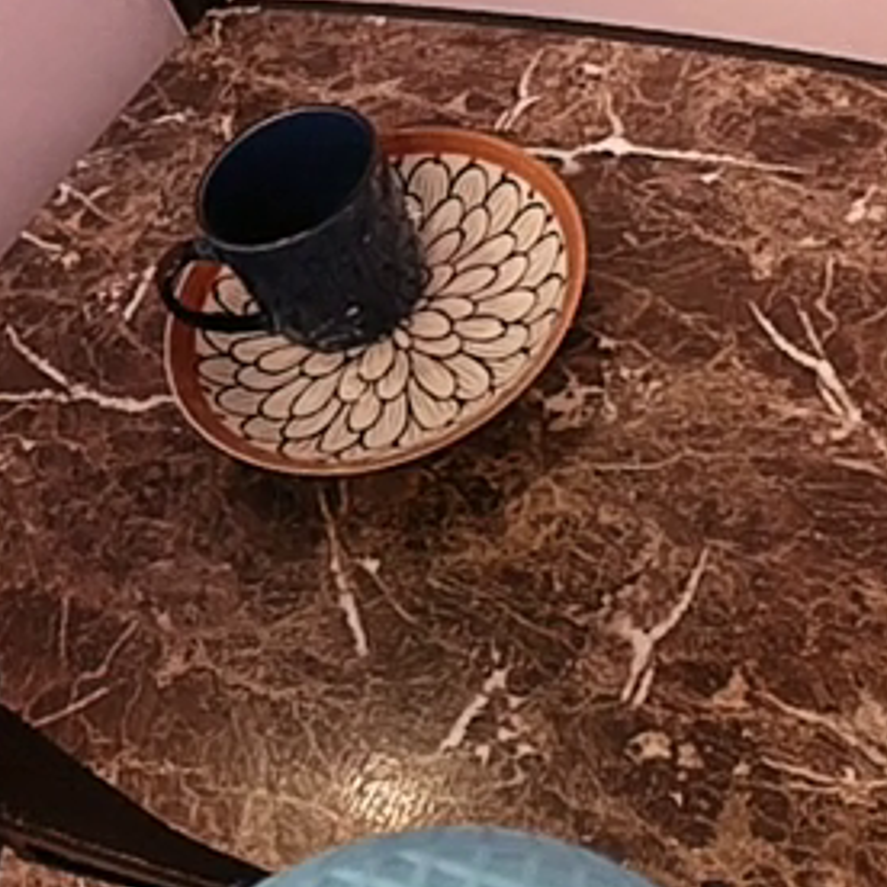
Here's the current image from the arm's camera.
Which vertical edge of the frame is the closest one to the dark cup, left or right?
left
Would shoving the dark cup rightward bring it closer to the middle of the picture?
yes
